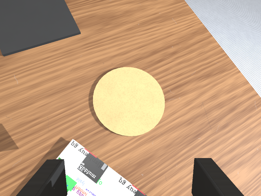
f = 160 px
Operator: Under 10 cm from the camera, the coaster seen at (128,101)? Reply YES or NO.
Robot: NO
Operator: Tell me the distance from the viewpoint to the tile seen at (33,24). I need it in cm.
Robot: 22.9 cm
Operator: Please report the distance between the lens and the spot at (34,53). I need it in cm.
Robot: 22.0 cm
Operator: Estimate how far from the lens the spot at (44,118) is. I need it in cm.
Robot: 19.4 cm
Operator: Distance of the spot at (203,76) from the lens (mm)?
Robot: 249 mm
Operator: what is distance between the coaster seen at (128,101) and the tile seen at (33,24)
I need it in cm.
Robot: 17.2 cm
